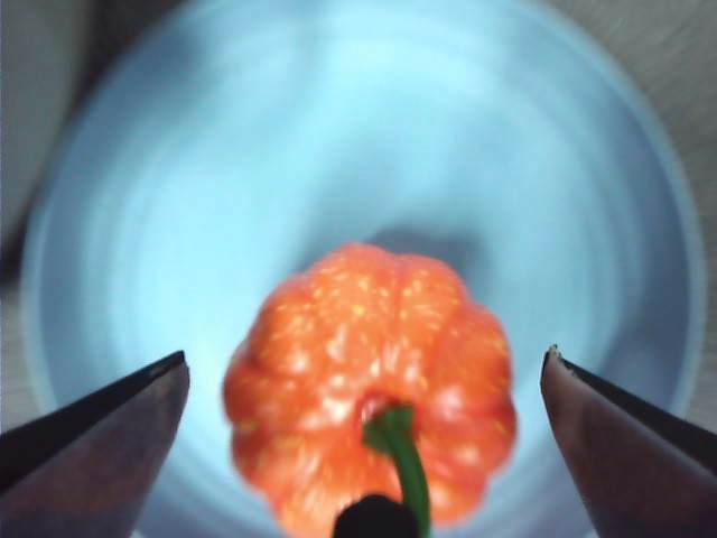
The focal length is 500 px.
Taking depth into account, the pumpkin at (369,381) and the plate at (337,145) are 4 inches apart.
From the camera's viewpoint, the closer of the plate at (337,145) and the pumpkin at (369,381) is the pumpkin.
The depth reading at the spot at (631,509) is 4 inches.
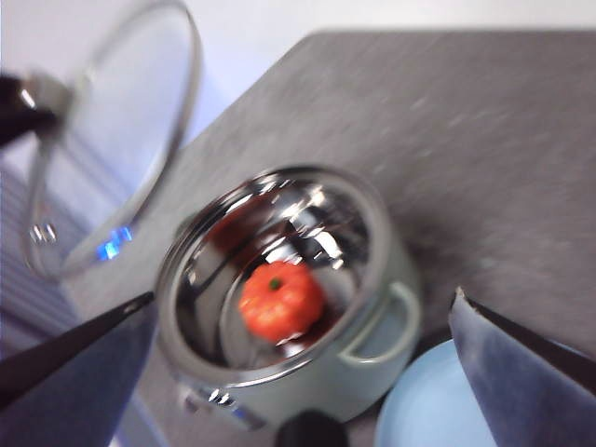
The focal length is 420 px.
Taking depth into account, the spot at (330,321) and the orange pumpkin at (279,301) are 2 inches apart.
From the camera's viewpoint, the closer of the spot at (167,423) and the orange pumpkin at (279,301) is the orange pumpkin at (279,301).
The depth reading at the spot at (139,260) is 27 inches.
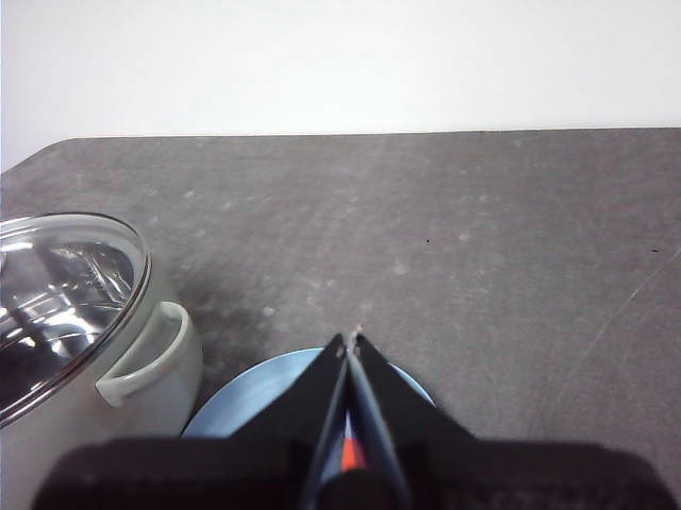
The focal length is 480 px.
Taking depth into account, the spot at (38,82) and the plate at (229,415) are 33 inches apart.
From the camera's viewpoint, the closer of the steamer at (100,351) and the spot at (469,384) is the steamer at (100,351).
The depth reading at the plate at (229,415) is 15 inches.
